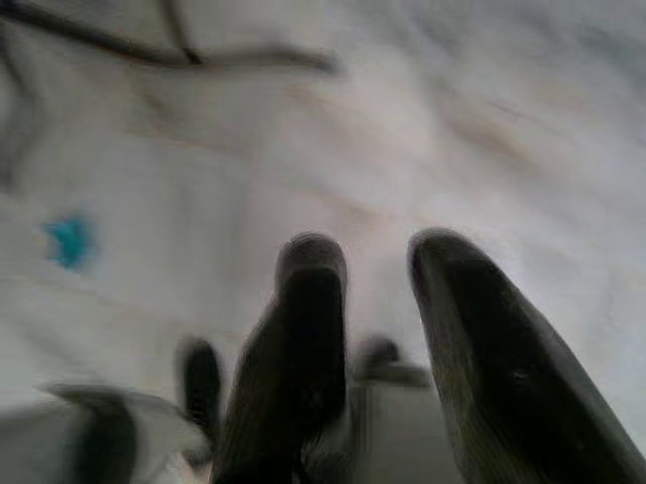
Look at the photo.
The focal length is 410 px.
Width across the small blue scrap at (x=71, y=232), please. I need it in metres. 0.072 metres
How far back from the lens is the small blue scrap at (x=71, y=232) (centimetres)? 75.1 centimetres
